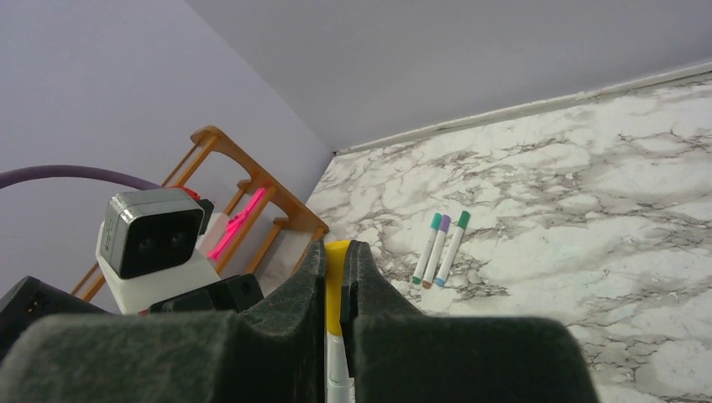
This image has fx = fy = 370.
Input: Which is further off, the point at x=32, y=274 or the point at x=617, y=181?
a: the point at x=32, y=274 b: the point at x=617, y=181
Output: a: the point at x=32, y=274
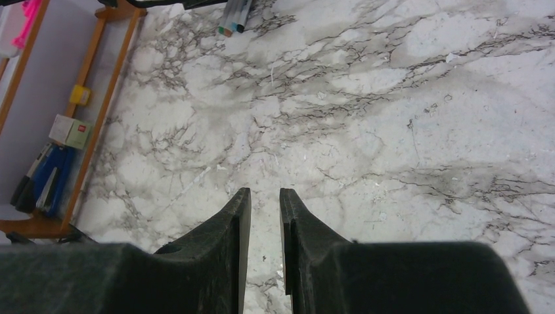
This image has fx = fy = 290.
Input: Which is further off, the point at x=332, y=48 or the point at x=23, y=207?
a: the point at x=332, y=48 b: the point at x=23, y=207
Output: b: the point at x=23, y=207
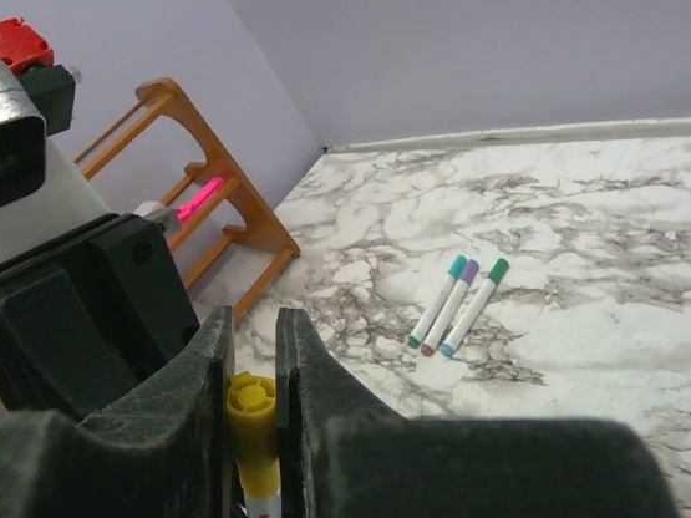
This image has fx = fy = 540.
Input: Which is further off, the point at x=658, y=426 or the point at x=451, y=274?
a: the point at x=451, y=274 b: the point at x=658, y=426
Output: a: the point at x=451, y=274
